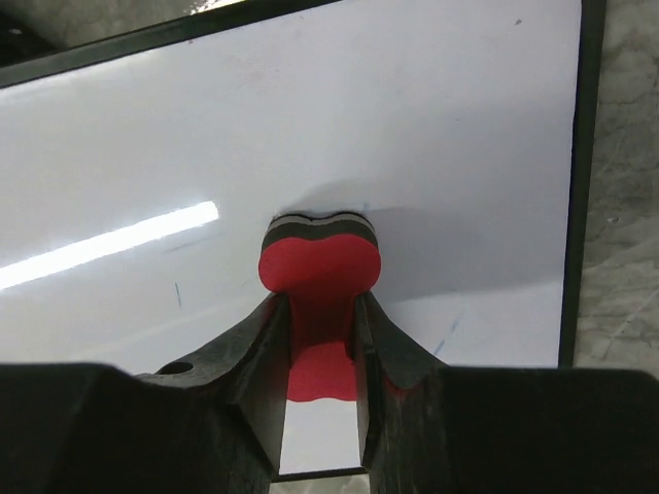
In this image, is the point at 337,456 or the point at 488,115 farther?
the point at 337,456

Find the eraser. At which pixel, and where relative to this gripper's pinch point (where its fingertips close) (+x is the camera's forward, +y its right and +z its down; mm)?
(319, 266), offset (-24, 0, -12)

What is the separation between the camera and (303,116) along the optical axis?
0.406 feet

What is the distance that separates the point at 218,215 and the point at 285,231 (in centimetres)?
3.0

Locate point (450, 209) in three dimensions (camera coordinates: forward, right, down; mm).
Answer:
(139, 39, -12)

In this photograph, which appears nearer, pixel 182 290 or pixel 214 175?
pixel 214 175

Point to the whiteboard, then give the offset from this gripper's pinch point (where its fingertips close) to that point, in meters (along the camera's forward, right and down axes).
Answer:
[412,124], offset (-0.021, 0.029, -0.057)

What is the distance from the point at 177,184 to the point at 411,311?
101mm

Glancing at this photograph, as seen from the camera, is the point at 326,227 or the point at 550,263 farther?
the point at 550,263

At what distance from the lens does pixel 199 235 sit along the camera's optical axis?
14.5 centimetres

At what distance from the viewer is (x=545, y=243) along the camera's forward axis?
0.144 m

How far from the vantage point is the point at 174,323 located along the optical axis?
0.166 metres

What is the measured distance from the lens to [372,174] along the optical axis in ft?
0.440

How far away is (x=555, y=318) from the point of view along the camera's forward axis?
15.9 cm

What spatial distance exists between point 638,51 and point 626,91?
10 mm

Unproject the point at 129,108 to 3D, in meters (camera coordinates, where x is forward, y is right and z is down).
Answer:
(0.123, -0.064, -0.042)

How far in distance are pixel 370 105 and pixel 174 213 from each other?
7.6cm

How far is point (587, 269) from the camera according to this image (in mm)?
145

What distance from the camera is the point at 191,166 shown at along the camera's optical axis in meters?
0.131
